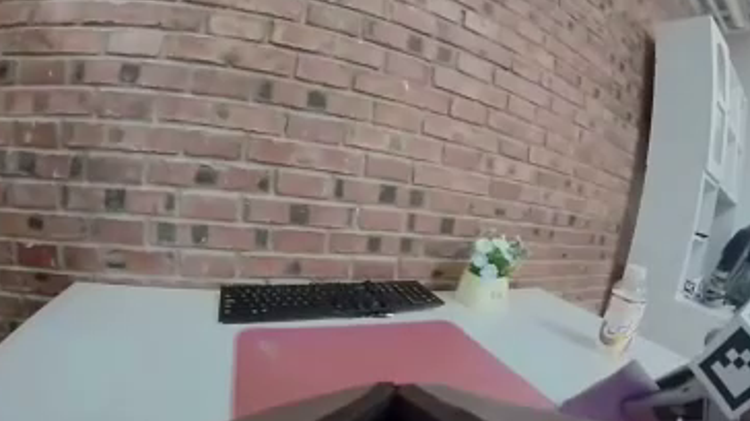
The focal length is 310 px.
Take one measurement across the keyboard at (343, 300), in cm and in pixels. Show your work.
Physical size: about 42.9 cm
Opposite edges: (218, 304), (437, 298)
Size in pixels = sqrt((437 - 218)^2 + (304 - 298)^2) = 219 px
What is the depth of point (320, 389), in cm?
35.6
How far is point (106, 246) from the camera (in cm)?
46.9
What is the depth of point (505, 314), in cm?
68.8
